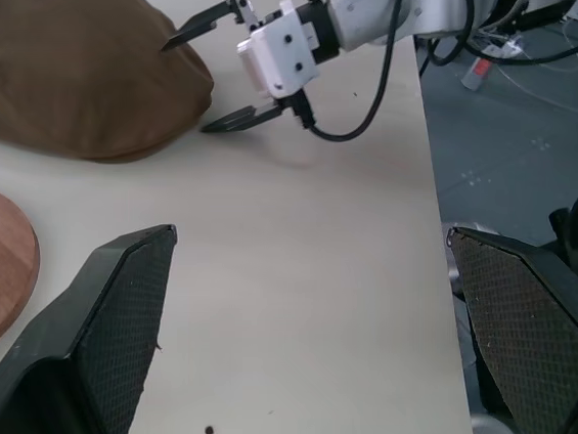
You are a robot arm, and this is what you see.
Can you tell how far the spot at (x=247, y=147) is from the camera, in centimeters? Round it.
35 cm
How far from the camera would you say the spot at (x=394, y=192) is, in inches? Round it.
14 in
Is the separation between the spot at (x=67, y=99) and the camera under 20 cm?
no
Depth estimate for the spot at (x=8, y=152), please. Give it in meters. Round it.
0.31 m
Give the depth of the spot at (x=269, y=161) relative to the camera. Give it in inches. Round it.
14 in
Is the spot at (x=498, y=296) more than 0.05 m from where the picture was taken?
yes
